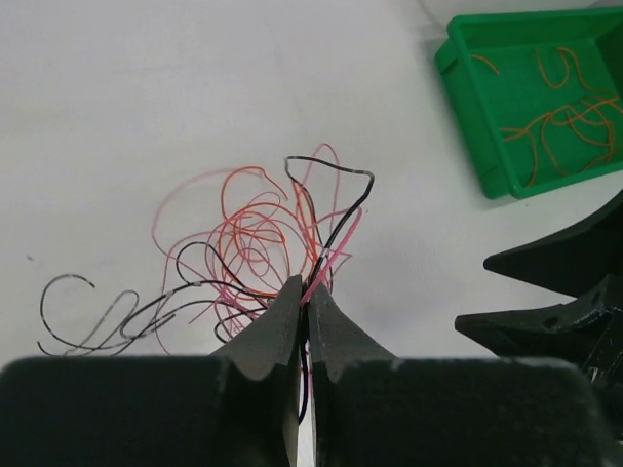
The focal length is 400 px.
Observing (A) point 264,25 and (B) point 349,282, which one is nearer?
(B) point 349,282

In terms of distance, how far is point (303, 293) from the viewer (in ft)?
0.402

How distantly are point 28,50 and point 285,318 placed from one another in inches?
18.01

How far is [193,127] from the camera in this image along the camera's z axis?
432 millimetres

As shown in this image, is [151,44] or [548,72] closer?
[151,44]

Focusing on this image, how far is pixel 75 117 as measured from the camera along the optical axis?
0.395 metres

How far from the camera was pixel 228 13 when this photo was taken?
47.9 centimetres

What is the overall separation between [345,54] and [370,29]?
62mm

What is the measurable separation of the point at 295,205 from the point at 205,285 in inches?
5.13

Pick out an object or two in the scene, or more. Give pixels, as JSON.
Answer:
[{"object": "cables", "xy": [255, 243]}]

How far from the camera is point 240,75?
0.465 metres

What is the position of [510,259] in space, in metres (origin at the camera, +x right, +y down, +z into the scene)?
(0.155, 0.020, 0.314)

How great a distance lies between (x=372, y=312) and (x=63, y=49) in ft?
1.406

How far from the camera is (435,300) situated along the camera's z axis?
1.542 ft

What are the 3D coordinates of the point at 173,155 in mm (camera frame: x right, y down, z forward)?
(-147, -82, 418)

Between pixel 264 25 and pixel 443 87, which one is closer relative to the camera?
pixel 264 25

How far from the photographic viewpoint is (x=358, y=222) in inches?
18.28

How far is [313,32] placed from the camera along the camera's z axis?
512 millimetres
